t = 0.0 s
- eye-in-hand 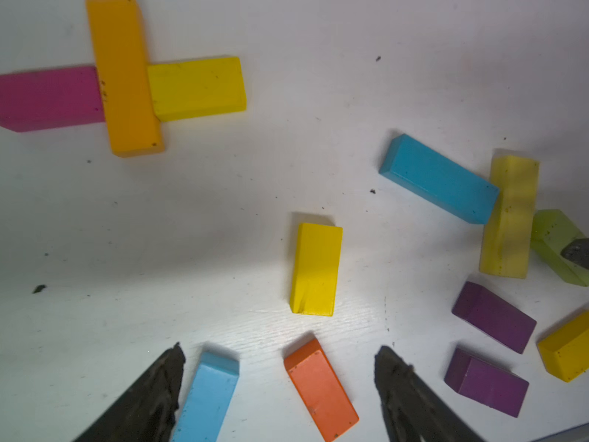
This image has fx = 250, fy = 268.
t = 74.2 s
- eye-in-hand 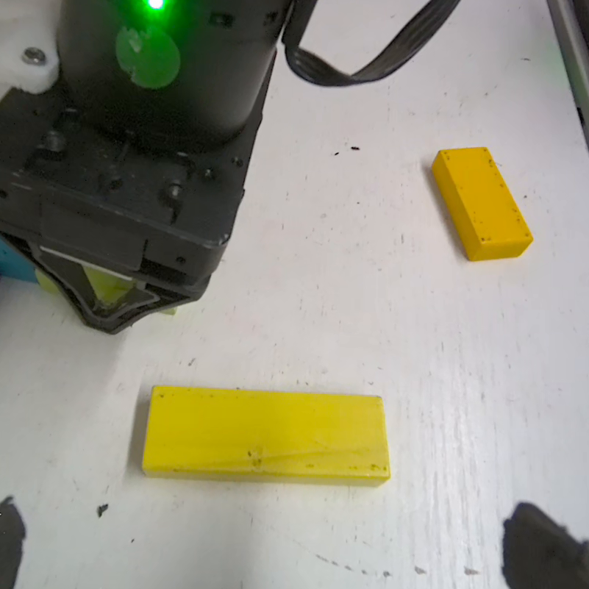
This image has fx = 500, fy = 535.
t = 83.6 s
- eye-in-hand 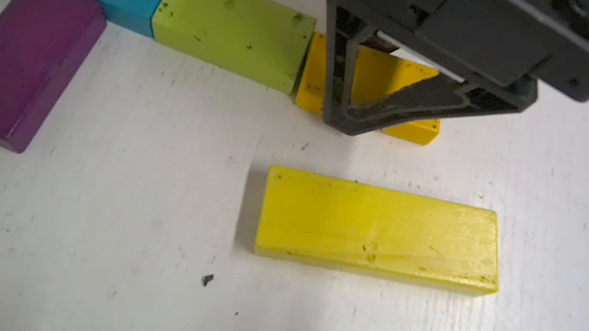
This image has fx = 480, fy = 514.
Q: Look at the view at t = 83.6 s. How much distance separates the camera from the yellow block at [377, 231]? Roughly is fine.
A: 175 millimetres
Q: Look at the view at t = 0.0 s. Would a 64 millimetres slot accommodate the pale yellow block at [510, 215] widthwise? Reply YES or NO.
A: YES
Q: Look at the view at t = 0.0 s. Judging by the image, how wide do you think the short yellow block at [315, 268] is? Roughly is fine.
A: 32 millimetres
